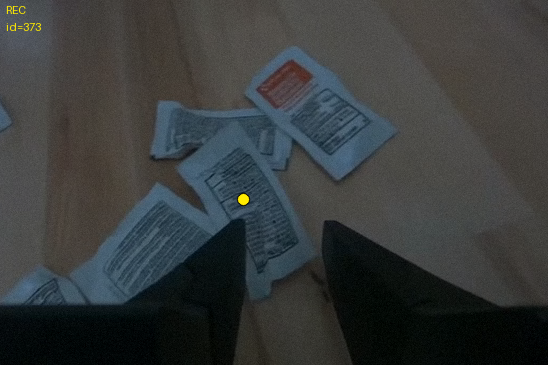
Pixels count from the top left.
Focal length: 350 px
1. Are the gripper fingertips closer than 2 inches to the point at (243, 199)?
yes
